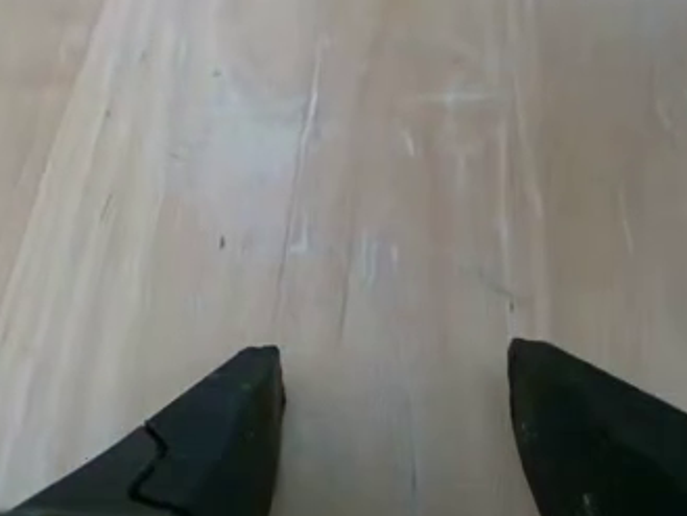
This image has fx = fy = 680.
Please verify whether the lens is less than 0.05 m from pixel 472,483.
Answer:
no
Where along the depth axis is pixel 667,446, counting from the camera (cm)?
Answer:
6.9 cm
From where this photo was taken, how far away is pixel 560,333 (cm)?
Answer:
11.1 cm
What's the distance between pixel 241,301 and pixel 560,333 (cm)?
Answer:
5.3 cm
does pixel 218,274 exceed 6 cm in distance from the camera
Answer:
yes
